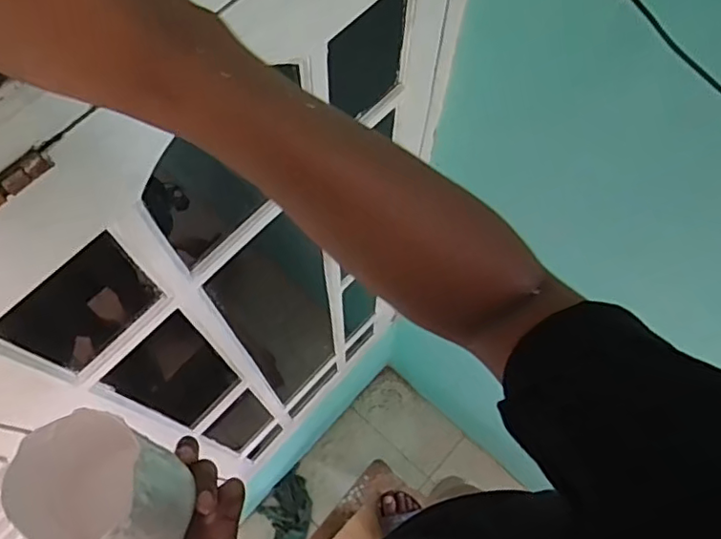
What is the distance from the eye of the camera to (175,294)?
60.3cm

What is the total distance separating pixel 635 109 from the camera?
0.593 metres

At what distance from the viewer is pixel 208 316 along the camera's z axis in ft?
2.323

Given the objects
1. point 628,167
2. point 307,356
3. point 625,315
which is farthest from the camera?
point 307,356

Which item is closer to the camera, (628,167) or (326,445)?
(628,167)

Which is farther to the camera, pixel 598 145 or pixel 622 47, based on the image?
pixel 598 145

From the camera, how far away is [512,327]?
31.7 centimetres

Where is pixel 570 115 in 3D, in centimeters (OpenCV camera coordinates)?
(24.6, -18.0, 69.2)

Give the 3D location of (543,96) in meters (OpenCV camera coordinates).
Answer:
(0.220, -0.208, 0.710)

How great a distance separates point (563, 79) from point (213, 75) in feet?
1.804

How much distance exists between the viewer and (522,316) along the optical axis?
0.312 meters

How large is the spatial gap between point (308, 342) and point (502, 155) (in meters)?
1.320

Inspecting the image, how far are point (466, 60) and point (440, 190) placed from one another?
544mm

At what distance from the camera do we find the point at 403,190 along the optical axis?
11.59 inches

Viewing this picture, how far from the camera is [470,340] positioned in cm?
33.1

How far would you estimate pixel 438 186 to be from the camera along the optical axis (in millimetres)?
302

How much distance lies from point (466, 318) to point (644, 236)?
21.86 inches

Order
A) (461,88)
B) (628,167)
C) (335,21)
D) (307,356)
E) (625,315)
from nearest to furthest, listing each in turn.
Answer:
(625,315)
(335,21)
(628,167)
(461,88)
(307,356)

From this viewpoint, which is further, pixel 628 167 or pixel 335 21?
pixel 628 167

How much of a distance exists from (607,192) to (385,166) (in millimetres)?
568

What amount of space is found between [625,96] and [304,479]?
1895mm

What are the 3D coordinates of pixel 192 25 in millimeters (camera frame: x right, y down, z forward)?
(-60, -87, 208)

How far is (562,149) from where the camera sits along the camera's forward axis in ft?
2.471
